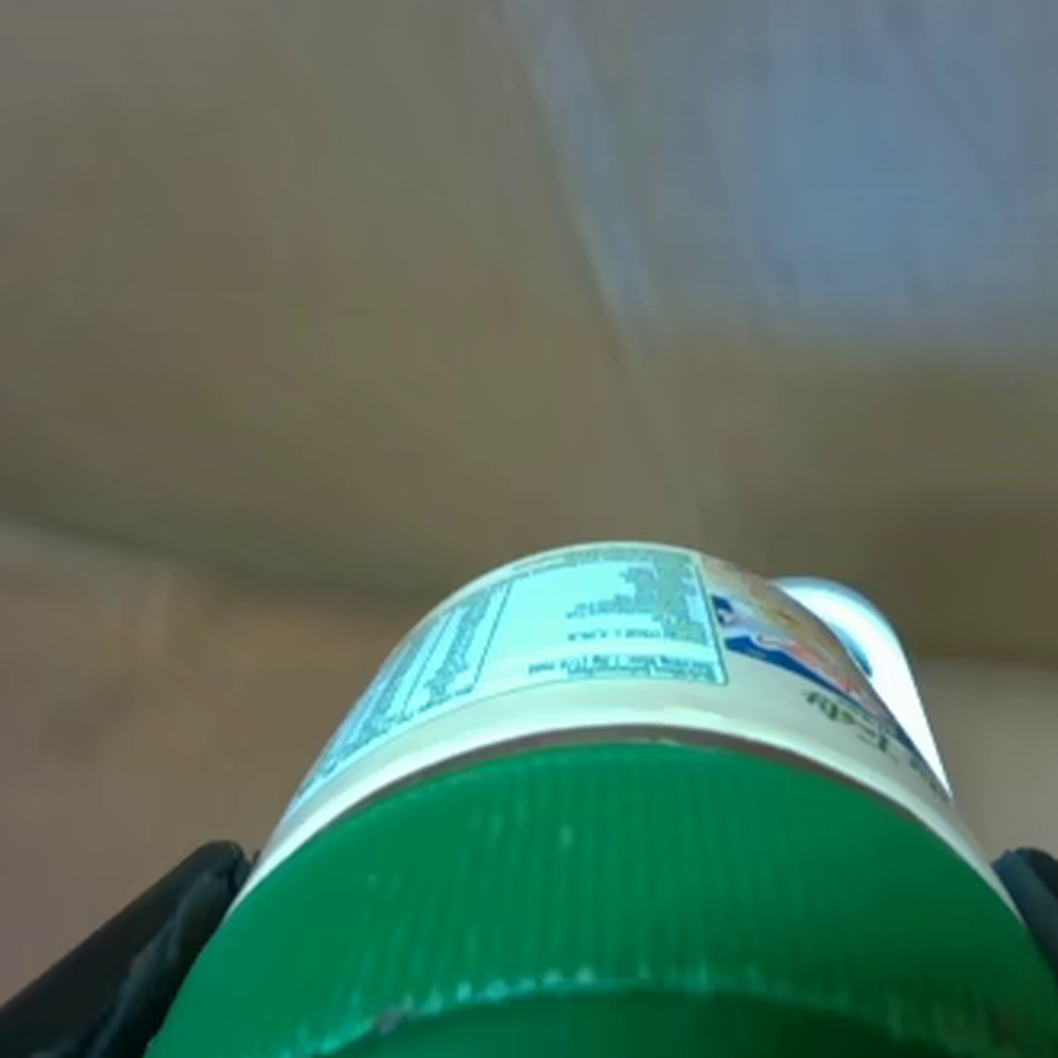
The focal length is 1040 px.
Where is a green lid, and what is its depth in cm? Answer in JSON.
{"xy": [633, 918], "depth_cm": 5.9}
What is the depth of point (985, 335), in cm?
23.0
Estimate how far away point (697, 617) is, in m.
0.094
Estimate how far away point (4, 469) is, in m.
0.451
